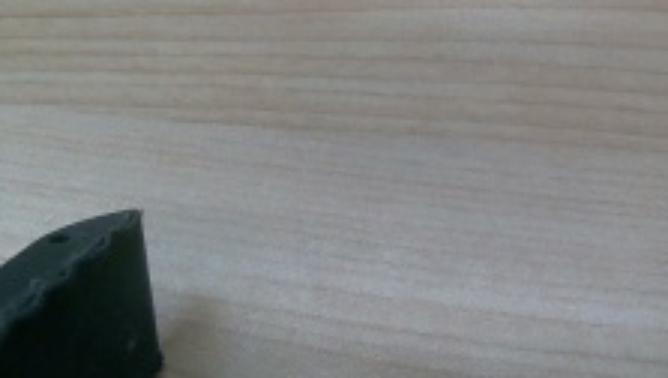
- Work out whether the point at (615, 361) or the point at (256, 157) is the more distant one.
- the point at (256, 157)
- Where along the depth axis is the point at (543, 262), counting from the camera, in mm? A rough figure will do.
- 103 mm
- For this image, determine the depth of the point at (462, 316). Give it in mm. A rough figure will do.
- 101 mm
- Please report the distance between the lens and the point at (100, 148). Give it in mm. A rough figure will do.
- 124 mm
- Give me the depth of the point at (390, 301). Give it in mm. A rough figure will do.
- 103 mm
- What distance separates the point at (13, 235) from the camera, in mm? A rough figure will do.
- 118 mm
